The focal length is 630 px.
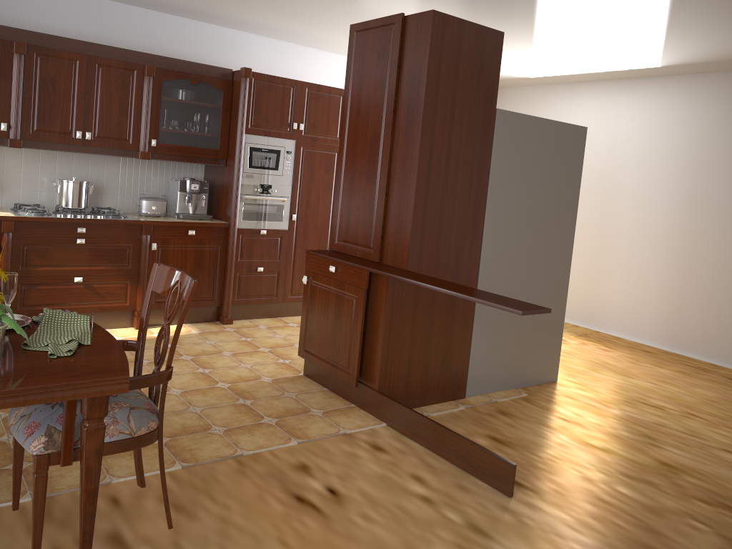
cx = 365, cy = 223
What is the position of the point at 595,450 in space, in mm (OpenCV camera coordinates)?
(1182, 1166, 3250)

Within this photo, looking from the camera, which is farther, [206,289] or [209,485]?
[206,289]

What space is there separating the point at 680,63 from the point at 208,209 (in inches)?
162

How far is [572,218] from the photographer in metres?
4.28

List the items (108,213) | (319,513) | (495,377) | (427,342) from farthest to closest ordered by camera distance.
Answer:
(108,213) > (495,377) > (427,342) > (319,513)

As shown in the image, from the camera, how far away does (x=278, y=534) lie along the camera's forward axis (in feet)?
7.36

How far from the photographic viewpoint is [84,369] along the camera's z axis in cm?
153

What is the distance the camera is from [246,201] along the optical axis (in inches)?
202

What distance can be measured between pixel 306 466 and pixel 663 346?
13.6ft

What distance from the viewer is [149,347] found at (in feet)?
13.9

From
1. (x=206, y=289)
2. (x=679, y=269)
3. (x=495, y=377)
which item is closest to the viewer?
(x=495, y=377)

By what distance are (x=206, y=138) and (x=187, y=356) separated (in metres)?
1.76

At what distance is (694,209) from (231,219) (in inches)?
156

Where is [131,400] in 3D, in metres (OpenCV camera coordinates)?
(-0.67, 0.51, 1.81)

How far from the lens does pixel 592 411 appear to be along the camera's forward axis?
12.6 ft

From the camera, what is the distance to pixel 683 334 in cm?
556

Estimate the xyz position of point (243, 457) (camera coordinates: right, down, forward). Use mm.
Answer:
(-545, 1037, 2811)

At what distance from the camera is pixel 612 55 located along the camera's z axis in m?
5.13

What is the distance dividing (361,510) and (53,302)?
2.90 metres

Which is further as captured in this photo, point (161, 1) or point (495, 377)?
point (161, 1)

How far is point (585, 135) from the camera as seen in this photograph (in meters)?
4.26

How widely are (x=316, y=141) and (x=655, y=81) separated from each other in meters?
3.18

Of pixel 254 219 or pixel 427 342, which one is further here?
pixel 254 219
